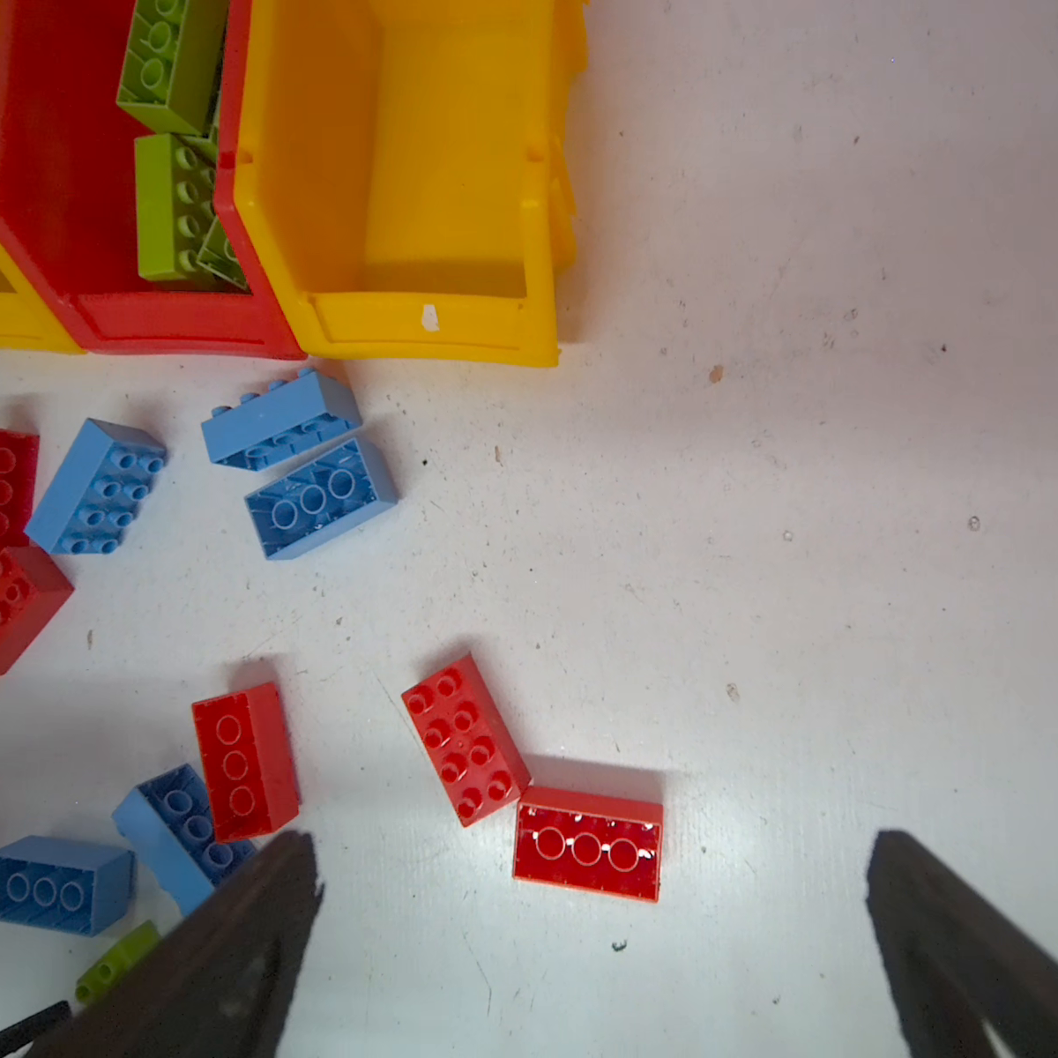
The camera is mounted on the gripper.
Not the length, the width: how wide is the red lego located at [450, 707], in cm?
To grasp the red lego located at [450, 707], the gripper must open about 3.6 centimeters.
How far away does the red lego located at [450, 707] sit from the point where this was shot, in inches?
In camera coordinates, the red lego located at [450, 707] has a depth of 10.7 inches.
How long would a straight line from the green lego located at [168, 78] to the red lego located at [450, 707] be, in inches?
A straight line from the green lego located at [168, 78] to the red lego located at [450, 707] would be 11.9 inches long.
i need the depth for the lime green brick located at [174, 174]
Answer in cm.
Looking through the camera, the lime green brick located at [174, 174] is about 28.8 centimeters away.
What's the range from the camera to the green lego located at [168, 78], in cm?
The camera sees the green lego located at [168, 78] at a depth of 27.6 centimeters.
